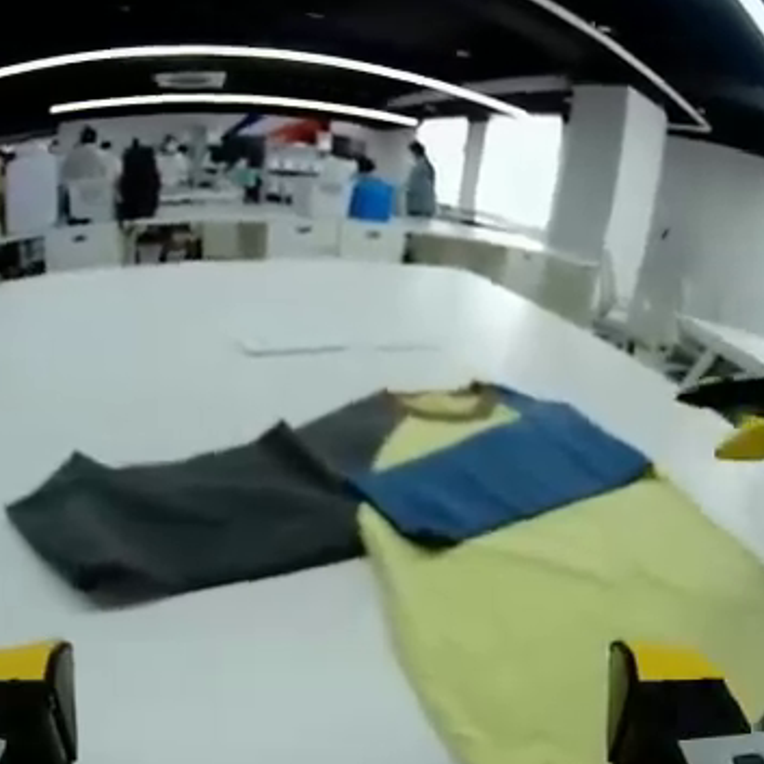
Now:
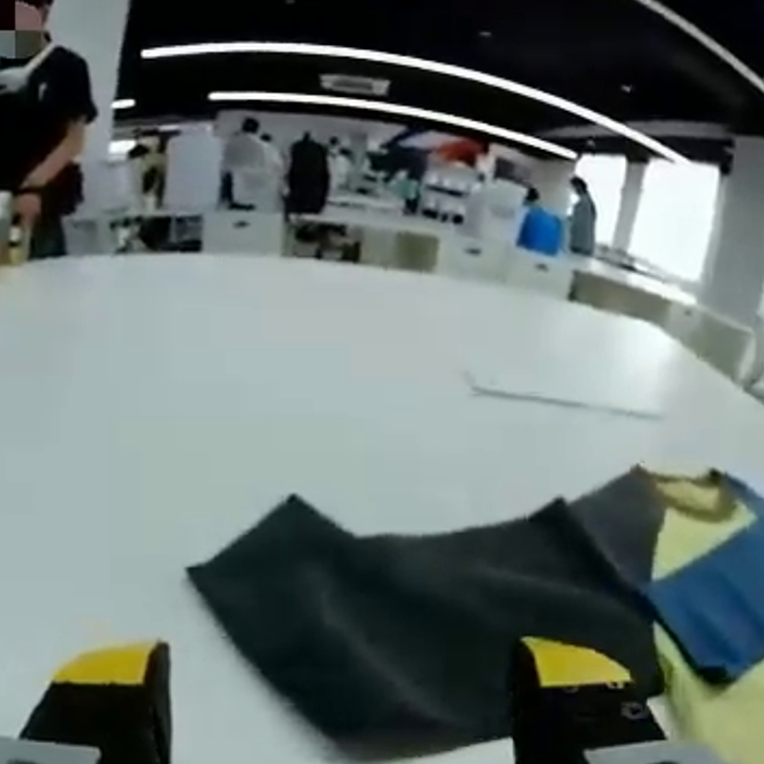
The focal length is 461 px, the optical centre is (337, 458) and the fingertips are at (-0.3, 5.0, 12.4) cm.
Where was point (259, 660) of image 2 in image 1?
[49, 555]
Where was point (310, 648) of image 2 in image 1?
[79, 543]
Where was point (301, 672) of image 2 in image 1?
[74, 559]
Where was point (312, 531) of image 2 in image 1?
[86, 471]
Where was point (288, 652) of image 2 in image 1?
[67, 549]
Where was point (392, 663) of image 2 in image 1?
[134, 545]
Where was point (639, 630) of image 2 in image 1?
[342, 510]
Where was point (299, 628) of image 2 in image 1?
[74, 533]
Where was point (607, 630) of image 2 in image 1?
[310, 512]
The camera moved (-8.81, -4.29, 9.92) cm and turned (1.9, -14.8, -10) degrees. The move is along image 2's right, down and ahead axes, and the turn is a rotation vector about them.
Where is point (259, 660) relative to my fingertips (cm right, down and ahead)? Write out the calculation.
Match in image 1: (49, 555)
Lens distortion: significant, but it mostly cancels in the depth
Without the rotation = (49, 555) rotated by (-1.9, 14.8, 10) degrees = (181, 523)
Disparity in y = 523 - 660 = -137 px
Pixels from centre = 523 - 458 = 65 px
Depth = (focal length * move down - pixels from centre * move ahead) / disparity = (461 * (-4.29) - 65 * 9.92) / (-137) = (-1977.69 - 644.8) / (-137) = -2622.49 / (-137) = 19.1 cm
Right of the camera ~ -3.5 cm
Down from the camera ~ 9.1 cm
Offset = (right, down, depth) - fingertips = (-3.5, 9.1, 19.1) - (-0.3, 5.0, 12.4) = (-3.2, 4.1, 6.7) cm
Between the fingers? no
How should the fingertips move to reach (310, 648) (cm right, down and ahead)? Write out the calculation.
Match in image 1: (79, 543)
Lens distortion: significant, but it mostly cancels in the depth
Without the rotation = (79, 543) rotated by (-1.9, 14.8, 10) degrees = (206, 517)
Disparity in y = 517 - 648 = -131 px
Pixels from centre = 517 - 458 = 59 px
Depth = (focal length * move down - pixels from centre * move ahead) / disparity = (461 * (-4.29) - 59 * 9.92) / (-131) = (-1977.69 - 585.28) / (-131) = -2562.97 / (-131) = 19.6 cm
Right of the camera ~ -1.2 cm
Down from the camera ~ 8.5 cm
Offset = (right, down, depth) - fingertips = (-1.2, 8.5, 19.6) - (-0.3, 5.0, 12.4) = (-0.9, 3.5, 7.2) cm
Between the fingers? no
